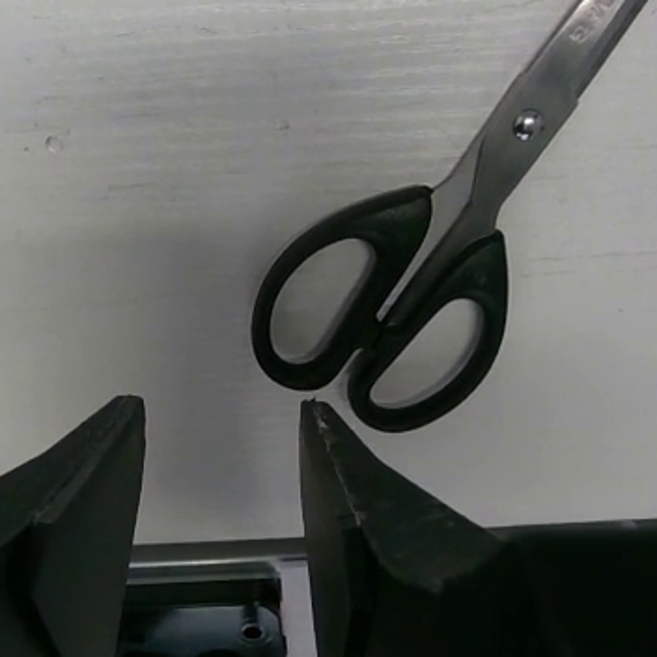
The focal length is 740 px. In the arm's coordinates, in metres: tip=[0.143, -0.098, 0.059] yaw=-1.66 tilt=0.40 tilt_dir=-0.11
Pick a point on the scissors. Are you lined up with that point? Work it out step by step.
Scissors: at (460, 264)
Spot straight below the gripper: (224, 304)
Error right in the picture ≈ 0.059 m
Error up in the picture ≈ 0.014 m
Picture right, in the arm's axes = (cos(yaw), sin(yaw)) = (cos(-1.66), sin(-1.66)) = (-0.089, -0.996)
Picture up, in the arm's axes = (-sin(yaw), cos(yaw)) = (0.996, -0.089)
Move = error right × picture right + error up × picture up = 0.059 × (-0.089, -0.996) + 0.014 × (0.996, -0.089) = (0.009, -0.060) m
New position = tip + move = (0.143, -0.098) + (0.009, -0.060) = (0.152, -0.158) m
Length of the move = √(0.009² + (-0.060)²) = 0.061 m
Lined up (within 0.02 m)? 0.061 ≥ 0.02, so no
